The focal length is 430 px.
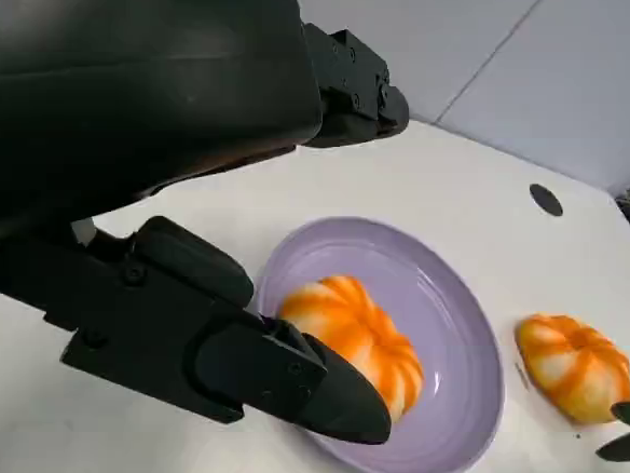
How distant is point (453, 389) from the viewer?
31.5cm

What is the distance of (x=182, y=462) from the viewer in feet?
0.737

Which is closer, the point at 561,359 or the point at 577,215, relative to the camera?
the point at 561,359

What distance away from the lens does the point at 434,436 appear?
0.284 metres

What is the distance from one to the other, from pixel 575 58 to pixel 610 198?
0.957 ft

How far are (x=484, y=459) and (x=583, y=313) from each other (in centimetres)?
23.8

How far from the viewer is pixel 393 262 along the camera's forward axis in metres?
0.363

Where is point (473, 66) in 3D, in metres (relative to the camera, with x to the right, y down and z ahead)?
(0.176, -0.190, 0.469)

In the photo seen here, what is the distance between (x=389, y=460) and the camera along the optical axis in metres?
0.257

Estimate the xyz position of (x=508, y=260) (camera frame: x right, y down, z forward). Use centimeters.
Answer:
(20.7, 2.6, 44.7)

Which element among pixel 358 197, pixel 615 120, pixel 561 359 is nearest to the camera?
pixel 561 359

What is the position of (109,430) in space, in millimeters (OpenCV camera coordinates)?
(-107, 101, 221)

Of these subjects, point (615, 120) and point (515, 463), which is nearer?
point (515, 463)

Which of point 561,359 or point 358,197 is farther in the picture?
point 358,197

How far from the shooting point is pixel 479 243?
1.460 feet

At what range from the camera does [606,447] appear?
0.300 m

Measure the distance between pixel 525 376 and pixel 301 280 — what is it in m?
0.216

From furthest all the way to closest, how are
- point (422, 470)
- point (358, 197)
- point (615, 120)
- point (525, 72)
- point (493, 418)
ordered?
point (615, 120), point (525, 72), point (358, 197), point (493, 418), point (422, 470)

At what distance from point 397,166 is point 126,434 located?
35.8 cm

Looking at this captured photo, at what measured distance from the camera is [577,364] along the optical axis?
33.2 centimetres

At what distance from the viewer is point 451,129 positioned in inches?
21.64

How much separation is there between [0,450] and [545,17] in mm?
549

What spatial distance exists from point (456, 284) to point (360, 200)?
0.392 ft
